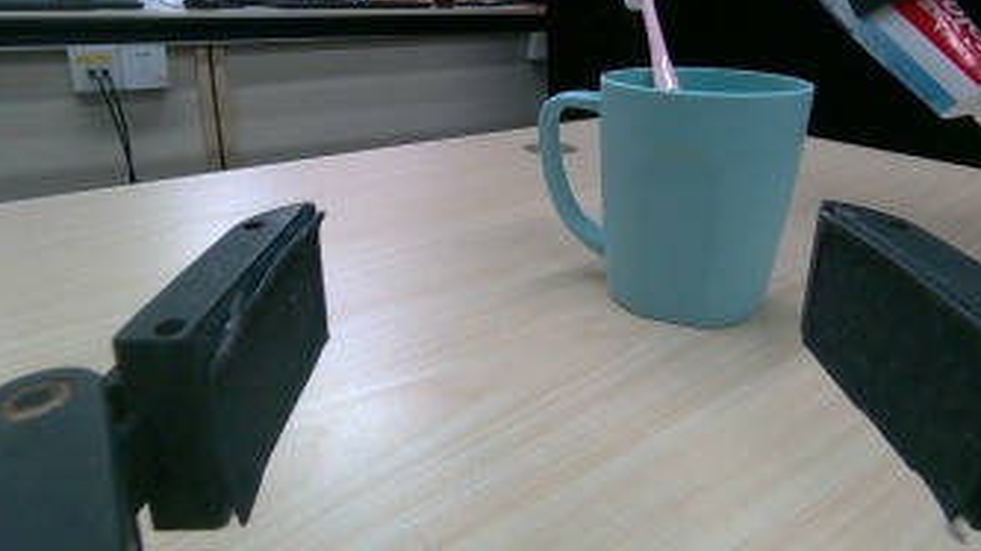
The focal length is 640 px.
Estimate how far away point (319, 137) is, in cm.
153.4
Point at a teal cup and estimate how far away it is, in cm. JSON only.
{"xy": [702, 145], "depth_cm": 24.0}
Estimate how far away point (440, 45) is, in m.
1.650
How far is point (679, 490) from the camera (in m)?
0.182
